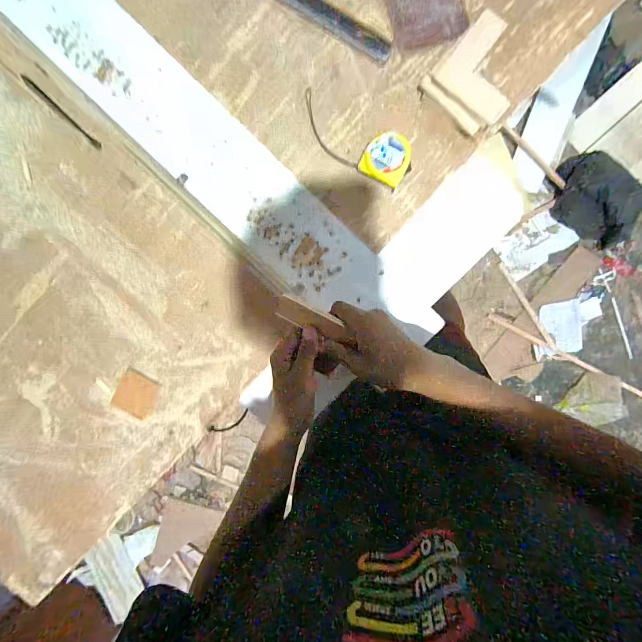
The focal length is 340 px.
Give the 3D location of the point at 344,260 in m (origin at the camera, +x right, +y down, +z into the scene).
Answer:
(0.036, -0.092, 0.522)

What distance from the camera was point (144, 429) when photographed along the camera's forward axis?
0.601 meters

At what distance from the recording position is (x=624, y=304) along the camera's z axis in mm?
1295

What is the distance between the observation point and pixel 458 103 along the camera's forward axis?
0.471 meters

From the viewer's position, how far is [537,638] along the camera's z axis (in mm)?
288

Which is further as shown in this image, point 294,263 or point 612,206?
point 612,206

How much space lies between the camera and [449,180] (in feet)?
1.690

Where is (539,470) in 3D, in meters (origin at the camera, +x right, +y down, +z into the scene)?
(0.214, 0.146, 0.335)

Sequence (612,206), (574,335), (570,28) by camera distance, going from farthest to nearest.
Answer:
1. (574,335)
2. (612,206)
3. (570,28)

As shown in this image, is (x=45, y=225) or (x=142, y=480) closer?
(x=45, y=225)

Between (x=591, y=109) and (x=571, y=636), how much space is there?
153.1 cm

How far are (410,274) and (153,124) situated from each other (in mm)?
448

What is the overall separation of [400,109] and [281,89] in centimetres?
17.8

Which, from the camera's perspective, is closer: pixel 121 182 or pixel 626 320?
pixel 121 182

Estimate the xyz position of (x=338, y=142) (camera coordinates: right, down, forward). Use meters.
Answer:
(0.026, -0.268, 0.514)

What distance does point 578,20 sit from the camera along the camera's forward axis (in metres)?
0.470

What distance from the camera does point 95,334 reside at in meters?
0.573

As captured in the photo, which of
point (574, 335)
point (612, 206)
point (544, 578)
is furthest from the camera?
point (574, 335)

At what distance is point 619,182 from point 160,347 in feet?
4.938

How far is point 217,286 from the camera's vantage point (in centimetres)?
54.8

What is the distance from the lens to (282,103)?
507 mm

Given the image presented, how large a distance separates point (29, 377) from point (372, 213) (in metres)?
0.634

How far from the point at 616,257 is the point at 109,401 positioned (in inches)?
64.73
